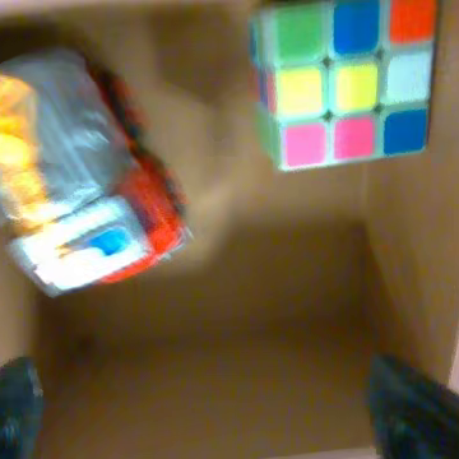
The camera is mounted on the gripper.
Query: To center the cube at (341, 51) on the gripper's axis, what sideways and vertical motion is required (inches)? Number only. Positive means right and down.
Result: (1.8, -2.6)
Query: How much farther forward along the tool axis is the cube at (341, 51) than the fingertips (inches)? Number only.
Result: 3.2
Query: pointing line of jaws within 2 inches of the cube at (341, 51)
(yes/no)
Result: no
